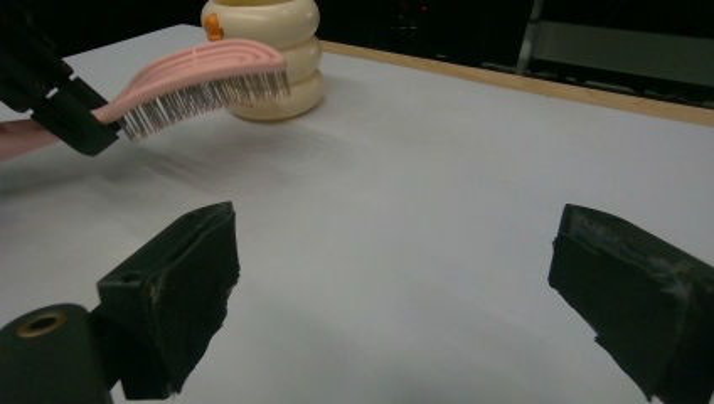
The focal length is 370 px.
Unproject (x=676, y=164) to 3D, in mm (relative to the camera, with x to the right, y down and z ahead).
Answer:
(250, -30, 283)

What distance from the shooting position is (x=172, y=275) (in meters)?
0.064

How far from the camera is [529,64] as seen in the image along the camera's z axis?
1.566 m

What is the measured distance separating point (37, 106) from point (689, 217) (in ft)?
1.346

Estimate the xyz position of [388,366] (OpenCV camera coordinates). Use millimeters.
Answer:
(15, 75, 167)

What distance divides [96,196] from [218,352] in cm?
17.4

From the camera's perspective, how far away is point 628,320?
7.0 centimetres

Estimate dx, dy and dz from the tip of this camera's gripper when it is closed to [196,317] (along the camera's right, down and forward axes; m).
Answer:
(-0.040, 0.014, -0.041)

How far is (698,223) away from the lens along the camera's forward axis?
0.766 ft

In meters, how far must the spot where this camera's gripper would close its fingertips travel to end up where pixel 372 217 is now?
0.131

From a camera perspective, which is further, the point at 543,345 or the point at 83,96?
the point at 83,96

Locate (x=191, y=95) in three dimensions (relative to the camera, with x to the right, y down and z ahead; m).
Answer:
(-0.105, -0.069, 0.233)

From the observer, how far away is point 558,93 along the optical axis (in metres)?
0.417

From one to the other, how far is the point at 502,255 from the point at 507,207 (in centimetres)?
4.4

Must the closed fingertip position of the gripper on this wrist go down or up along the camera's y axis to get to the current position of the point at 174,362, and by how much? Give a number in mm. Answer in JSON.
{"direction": "down", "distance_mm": 20}

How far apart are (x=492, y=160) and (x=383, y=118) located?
0.365 ft

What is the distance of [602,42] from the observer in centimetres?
139.1

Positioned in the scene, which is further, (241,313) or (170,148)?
(170,148)

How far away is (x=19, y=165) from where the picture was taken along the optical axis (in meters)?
0.299

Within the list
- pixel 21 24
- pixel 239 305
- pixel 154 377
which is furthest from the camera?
pixel 21 24

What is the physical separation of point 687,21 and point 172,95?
66.76 inches

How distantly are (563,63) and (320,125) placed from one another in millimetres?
1546

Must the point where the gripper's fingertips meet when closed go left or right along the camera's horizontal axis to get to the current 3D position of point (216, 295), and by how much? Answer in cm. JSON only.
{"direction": "left", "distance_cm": 3.9}

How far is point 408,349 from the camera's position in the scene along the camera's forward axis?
0.568ft

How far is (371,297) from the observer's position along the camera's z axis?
0.196 m

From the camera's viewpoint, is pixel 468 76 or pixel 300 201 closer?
pixel 300 201

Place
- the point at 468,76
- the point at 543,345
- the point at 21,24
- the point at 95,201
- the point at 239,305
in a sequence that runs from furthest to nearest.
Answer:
the point at 468,76, the point at 95,201, the point at 21,24, the point at 239,305, the point at 543,345
